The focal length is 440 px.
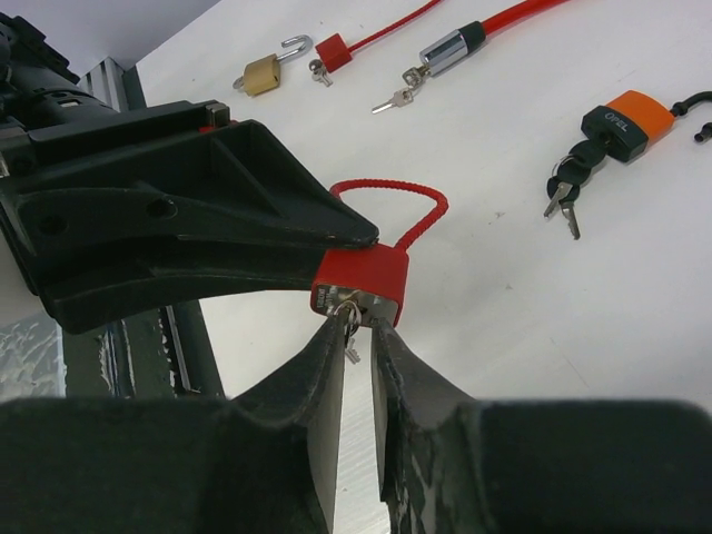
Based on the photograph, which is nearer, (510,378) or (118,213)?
(118,213)

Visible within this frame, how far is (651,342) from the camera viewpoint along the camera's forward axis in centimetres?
26.3

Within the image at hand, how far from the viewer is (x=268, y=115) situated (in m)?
0.489

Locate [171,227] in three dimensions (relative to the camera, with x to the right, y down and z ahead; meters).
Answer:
(-0.067, -0.016, 0.155)

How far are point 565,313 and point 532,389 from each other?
0.184 feet

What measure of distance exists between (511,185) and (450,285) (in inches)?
3.75

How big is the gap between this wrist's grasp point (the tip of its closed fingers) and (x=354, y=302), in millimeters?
10

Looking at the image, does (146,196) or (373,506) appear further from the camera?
(373,506)

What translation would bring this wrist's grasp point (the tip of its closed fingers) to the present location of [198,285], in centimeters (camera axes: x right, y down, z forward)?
(-6.5, -1.3, 2.6)

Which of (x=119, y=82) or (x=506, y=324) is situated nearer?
(x=506, y=324)

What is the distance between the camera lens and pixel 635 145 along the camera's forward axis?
29.7 centimetres

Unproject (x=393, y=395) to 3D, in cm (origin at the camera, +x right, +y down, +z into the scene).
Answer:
(0.6, 2.3, 8.2)

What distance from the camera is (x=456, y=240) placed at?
33.9 cm

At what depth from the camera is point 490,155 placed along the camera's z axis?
361mm

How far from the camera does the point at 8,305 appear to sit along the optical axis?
16.3cm

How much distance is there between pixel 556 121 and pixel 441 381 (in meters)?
0.330

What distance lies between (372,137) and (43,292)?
319 millimetres

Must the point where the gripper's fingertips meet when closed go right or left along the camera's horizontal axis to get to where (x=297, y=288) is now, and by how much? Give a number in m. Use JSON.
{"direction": "left", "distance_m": 0.025}

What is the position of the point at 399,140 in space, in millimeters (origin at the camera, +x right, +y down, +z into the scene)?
(37, -122, 403)

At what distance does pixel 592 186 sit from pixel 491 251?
8.7cm

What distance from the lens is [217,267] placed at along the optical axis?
17.5 cm

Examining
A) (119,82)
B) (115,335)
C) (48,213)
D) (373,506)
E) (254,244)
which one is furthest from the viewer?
(119,82)

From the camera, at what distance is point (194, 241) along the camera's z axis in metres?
0.182

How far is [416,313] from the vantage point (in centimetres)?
32.7

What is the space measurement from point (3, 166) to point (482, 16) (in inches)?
17.20

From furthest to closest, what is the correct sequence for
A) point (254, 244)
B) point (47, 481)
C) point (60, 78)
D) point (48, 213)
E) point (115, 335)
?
point (115, 335) → point (60, 78) → point (254, 244) → point (48, 213) → point (47, 481)

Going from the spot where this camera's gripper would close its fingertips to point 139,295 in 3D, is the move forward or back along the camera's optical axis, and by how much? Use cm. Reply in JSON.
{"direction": "forward", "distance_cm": 2.0}
